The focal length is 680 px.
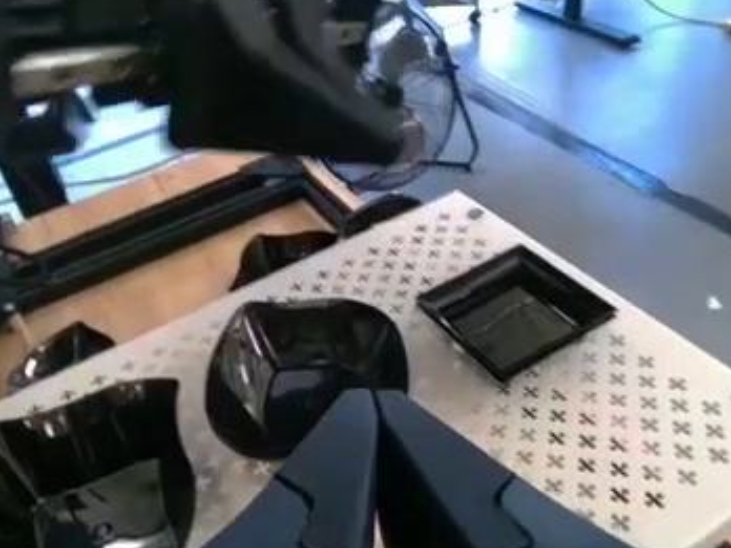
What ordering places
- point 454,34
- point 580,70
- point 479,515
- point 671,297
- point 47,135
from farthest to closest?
point 454,34 > point 580,70 > point 671,297 > point 47,135 > point 479,515

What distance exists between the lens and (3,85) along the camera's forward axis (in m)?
0.18

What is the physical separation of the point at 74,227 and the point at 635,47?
2.78 m

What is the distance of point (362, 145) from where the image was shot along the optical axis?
226mm

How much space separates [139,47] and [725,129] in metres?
2.52

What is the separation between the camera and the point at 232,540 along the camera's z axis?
6.0 cm

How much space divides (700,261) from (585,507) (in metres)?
1.83

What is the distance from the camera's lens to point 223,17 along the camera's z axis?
217 mm

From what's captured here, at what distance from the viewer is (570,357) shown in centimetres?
30.3

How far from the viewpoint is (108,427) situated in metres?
0.27

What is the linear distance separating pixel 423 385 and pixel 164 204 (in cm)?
50.2

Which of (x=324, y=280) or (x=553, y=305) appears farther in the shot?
(x=324, y=280)

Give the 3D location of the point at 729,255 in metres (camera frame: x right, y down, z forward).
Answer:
(0.971, -0.049, 1.889)

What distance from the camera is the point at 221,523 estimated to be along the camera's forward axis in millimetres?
255

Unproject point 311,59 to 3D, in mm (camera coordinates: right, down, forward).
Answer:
(-19, -74, 237)

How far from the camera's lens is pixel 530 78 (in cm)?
287.0

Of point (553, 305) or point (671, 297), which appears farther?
point (671, 297)

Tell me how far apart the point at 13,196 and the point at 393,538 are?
1130 millimetres

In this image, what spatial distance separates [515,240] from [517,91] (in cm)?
256.7

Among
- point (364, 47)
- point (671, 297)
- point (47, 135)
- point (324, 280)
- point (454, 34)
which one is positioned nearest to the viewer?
point (47, 135)

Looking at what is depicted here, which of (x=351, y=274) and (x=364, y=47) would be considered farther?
(x=351, y=274)

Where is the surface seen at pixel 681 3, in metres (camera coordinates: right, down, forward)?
(1.415, -1.217, 3.199)

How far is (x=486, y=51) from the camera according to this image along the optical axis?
123.70 inches
